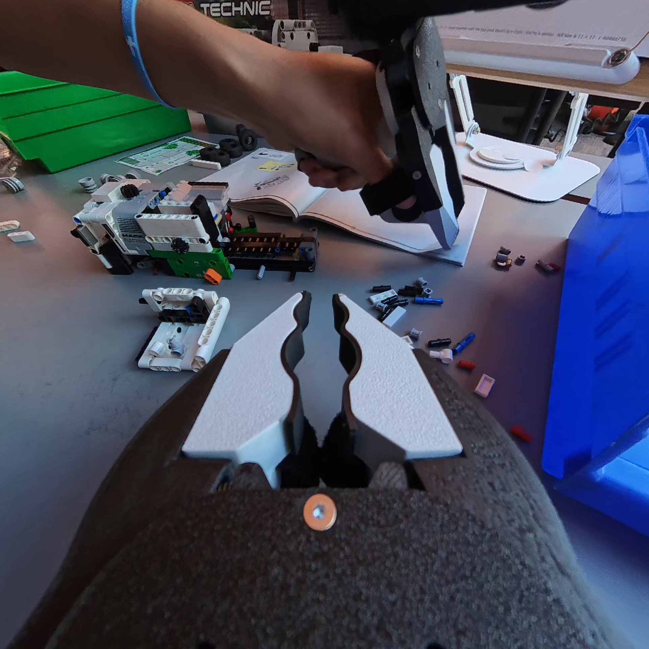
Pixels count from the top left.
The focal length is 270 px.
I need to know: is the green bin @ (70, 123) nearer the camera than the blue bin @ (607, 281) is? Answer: no
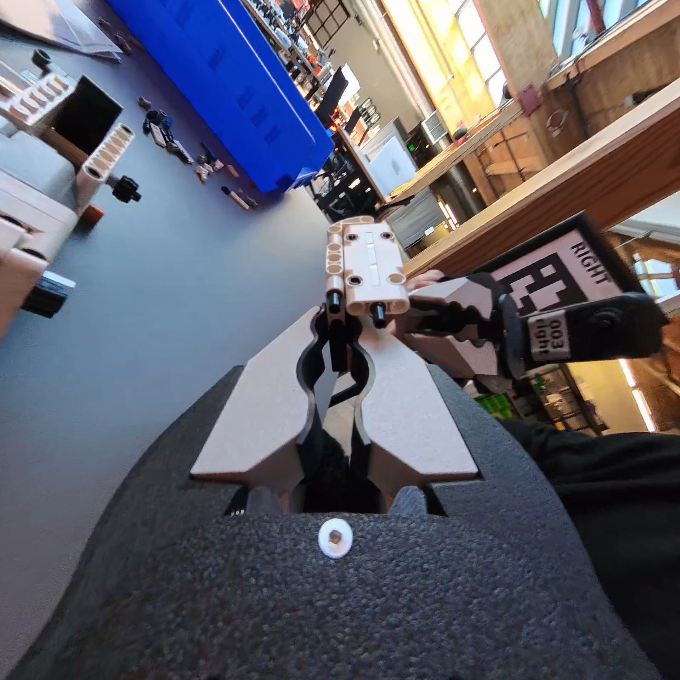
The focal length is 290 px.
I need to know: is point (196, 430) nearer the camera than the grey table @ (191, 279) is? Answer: yes
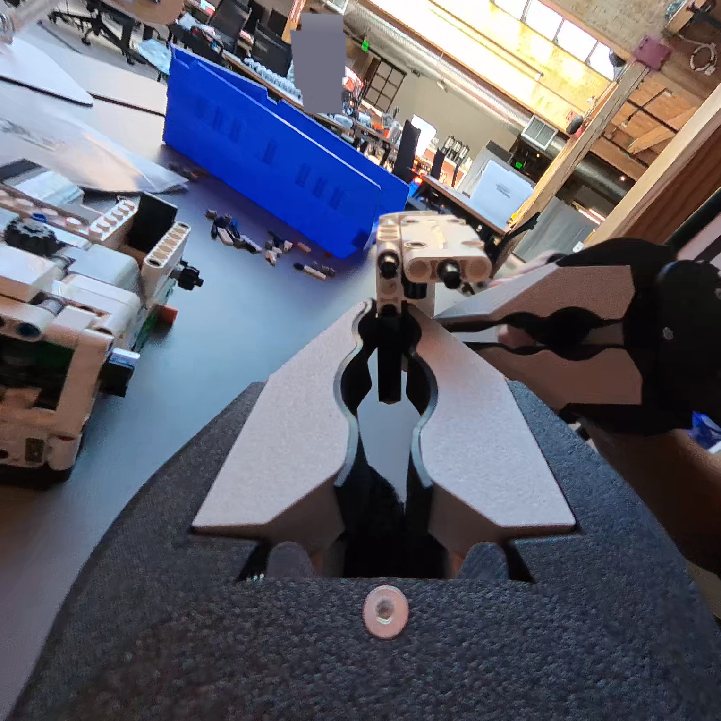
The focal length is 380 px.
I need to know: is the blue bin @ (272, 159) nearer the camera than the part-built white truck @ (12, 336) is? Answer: no
